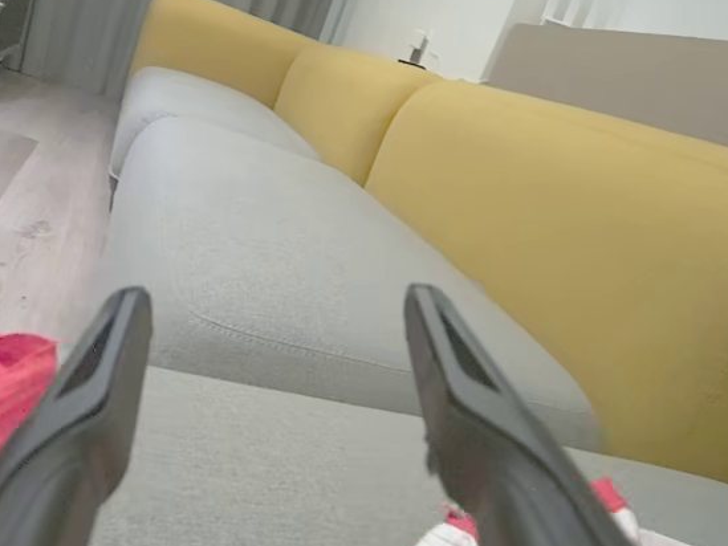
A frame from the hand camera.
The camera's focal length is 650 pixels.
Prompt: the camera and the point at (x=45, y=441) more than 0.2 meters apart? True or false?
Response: false

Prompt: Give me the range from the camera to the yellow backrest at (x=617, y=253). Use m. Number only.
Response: 0.92

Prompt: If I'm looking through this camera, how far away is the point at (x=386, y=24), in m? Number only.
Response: 2.74

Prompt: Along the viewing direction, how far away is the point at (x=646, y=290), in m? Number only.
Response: 0.87

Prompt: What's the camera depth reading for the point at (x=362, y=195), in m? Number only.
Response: 1.39

